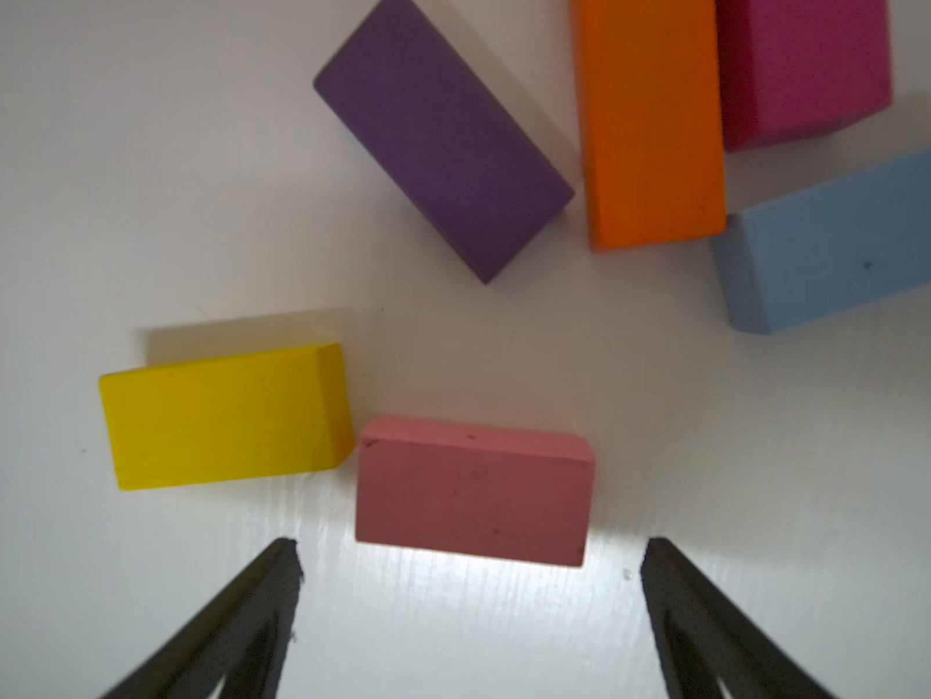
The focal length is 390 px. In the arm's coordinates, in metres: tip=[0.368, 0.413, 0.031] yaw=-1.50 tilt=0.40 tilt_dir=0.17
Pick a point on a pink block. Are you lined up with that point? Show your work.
Pink block: at (472, 490)
Where the gripper would land: (466, 553)
Error right in the picture: about 0.001 m
Error up in the picture: about 0.016 m
Picture right, in the arm's axes = (cos(yaw), sin(yaw)) = (cos(-1.50), sin(-1.50)) = (0.071, -0.997)
Picture up, in the arm's axes = (-sin(yaw), cos(yaw)) = (0.997, 0.071)
Move = error right * picture right + error up * picture up = 0.001 * (0.071, -0.997) + 0.016 * (0.997, 0.071) = (0.016, 0.000) m
Goal = tip + move = (0.368, 0.413) + (0.016, 0.000) = (0.384, 0.413) m
Distance to move = sqrt(0.016^2 + 0.000^2) = 0.016 m
Lined up (within 0.02 m)? 0.016 < 0.02, so yes
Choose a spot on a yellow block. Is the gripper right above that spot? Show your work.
Yellow block: at (222, 417)
Where the gripper would land: (466, 553)
Error right in the picture: about -0.063 m
Error up in the picture: about 0.033 m
Picture right, in the arm's axes = (cos(yaw), sin(yaw)) = (cos(-1.50), sin(-1.50)) = (0.071, -0.997)
Picture up, in the arm's axes = (-sin(yaw), cos(yaw)) = (0.997, 0.071)
Move = error right * picture right + error up * picture up = -0.063 * (0.071, -0.997) + 0.033 * (0.997, 0.071) = (0.028, 0.065) m
Goal = tip + move = (0.368, 0.413) + (0.028, 0.065) = (0.396, 0.478) m
Distance to move = sqrt(0.028^2 + 0.065^2) = 0.071 m
Lined up (within 0.02 m)? 0.071 >= 0.02, so no
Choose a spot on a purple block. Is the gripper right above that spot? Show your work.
Purple block: at (443, 136)
Where the gripper would land: (466, 553)
Error right in the picture: about -0.006 m
Error up in the picture: about 0.097 m
Picture right, in the arm's axes = (cos(yaw), sin(yaw)) = (cos(-1.50), sin(-1.50)) = (0.071, -0.997)
Picture up, in the arm's axes = (-sin(yaw), cos(yaw)) = (0.997, 0.071)
Move = error right * picture right + error up * picture up = -0.006 * (0.071, -0.997) + 0.097 * (0.997, 0.071) = (0.096, 0.013) m
Goal = tip + move = (0.368, 0.413) + (0.096, 0.013) = (0.464, 0.426) m
Distance to move = sqrt(0.096^2 + 0.013^2) = 0.097 m
Lined up (within 0.02 m)? 0.097 >= 0.02, so no
